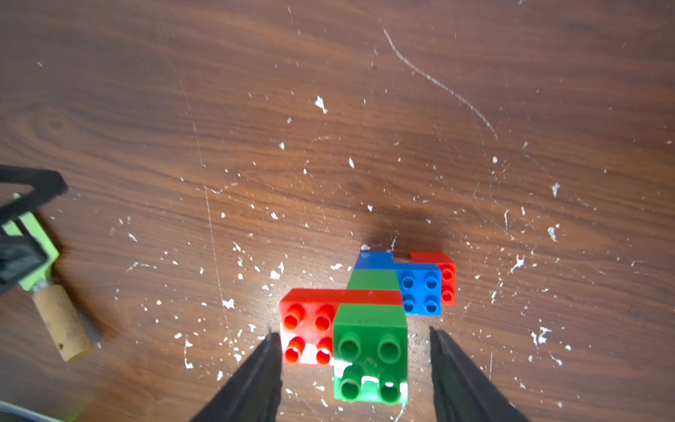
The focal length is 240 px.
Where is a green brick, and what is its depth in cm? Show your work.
Pixel: (369, 327)
Opposite edges: (334, 354), (407, 354)
Span in the image = 407 - 334 = 73 px
True span ≈ 2.9 cm
Distance from the camera = focal length × true span / span in the image = 240 × 2.9 / 73 = 9.5 cm
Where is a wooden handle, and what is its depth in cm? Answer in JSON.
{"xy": [69, 347], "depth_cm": 24.7}
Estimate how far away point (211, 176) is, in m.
0.25
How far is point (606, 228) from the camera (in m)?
0.20
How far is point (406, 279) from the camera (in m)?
0.17
